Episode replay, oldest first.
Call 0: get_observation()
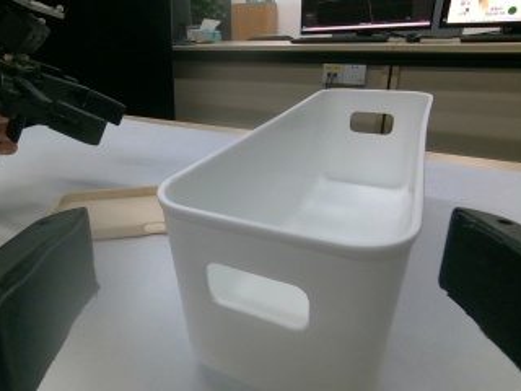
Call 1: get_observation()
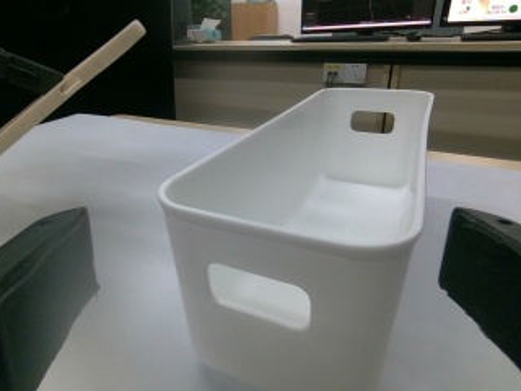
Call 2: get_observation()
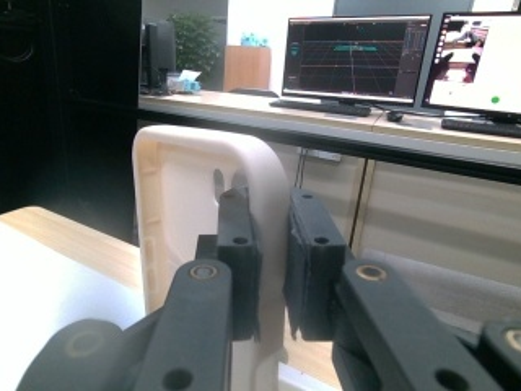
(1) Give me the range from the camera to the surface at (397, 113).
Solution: About 144.1 cm.
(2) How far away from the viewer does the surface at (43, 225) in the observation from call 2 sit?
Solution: About 58.1 cm.
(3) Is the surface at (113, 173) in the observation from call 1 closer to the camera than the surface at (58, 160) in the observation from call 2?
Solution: Yes.
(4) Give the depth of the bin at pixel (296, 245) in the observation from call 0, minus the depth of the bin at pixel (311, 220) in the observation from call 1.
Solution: -19.8 cm.
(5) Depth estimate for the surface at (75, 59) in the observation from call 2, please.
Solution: About 134.5 cm.
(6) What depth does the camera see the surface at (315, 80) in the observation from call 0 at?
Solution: About 153.3 cm.
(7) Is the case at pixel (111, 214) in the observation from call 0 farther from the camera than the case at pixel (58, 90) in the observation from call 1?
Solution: Yes.
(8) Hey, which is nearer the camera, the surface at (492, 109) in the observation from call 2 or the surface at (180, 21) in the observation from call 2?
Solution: The surface at (492, 109) in the observation from call 2.
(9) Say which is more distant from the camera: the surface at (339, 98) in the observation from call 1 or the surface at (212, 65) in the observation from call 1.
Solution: The surface at (212, 65) in the observation from call 1.
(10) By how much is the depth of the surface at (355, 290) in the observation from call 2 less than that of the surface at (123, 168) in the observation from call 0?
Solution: 35.9 cm.
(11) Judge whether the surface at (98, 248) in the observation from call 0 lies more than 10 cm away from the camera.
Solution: Yes.
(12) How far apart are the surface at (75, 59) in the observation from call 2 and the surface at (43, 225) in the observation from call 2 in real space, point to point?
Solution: About 103.2 cm.
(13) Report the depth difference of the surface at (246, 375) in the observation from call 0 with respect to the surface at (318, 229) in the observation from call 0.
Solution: About -14.2 cm.
